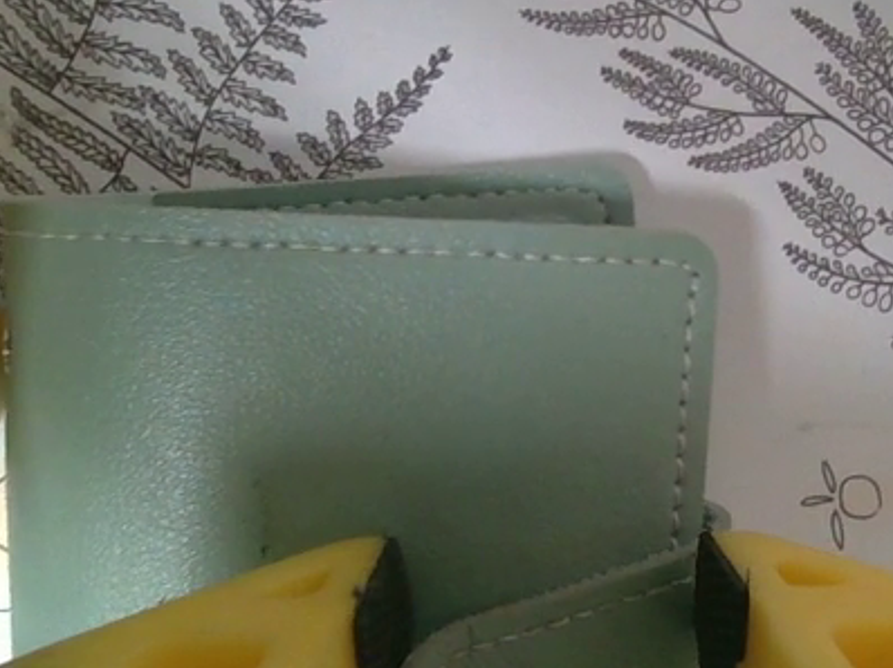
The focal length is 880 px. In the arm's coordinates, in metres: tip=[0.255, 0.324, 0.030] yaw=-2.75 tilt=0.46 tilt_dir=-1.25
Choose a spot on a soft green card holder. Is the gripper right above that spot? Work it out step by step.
Soft green card holder: at (456, 366)
Going straight down, the gripper lands at: (551, 575)
Error right in the image ≈ -0.009 m
Error up in the image ≈ 0.022 m
Image right, in the arm's axes = (cos(yaw), sin(yaw)) = (cos(-2.75), sin(-2.75)) = (-0.924, -0.382)
Image up, in the arm's axes = (-sin(yaw), cos(yaw)) = (0.382, -0.924)
Move = error right * image right + error up * image up = -0.009 * (-0.924, -0.382) + 0.022 * (0.382, -0.924) = (0.017, -0.017) m
Target = tip + move = (0.255, 0.324) + (0.017, -0.017) = (0.272, 0.307) m
Length of the move = sqrt(0.017^2 + (-0.017)^2) = 0.024 m
Lined up (within 0.02 m)? 0.024 >= 0.02, so no
